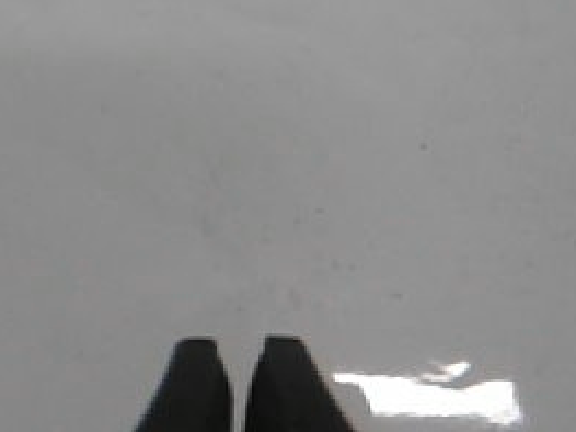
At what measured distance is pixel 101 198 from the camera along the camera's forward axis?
15.5cm

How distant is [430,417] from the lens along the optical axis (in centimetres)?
15.4

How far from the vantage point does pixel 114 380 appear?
154 mm

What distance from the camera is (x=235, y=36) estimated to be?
0.511 ft

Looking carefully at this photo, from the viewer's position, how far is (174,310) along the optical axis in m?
0.15

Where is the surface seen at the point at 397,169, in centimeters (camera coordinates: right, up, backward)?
(1.6, 0.7, -15.5)

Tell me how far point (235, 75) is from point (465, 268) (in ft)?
0.14

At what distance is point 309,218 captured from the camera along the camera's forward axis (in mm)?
155

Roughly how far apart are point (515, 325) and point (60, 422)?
65 mm

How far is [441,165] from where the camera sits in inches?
6.10

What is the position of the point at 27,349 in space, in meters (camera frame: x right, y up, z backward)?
(-0.037, -0.019, -0.154)

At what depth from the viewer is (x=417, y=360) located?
0.506 feet

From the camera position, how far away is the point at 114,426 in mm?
154

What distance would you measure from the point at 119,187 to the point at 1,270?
0.02m

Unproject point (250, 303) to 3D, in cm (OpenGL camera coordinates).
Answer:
(-0.5, -1.2, -15.4)

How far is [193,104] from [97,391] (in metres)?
0.04

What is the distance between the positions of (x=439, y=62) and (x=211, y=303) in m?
0.05

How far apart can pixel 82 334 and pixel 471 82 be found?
0.07 metres
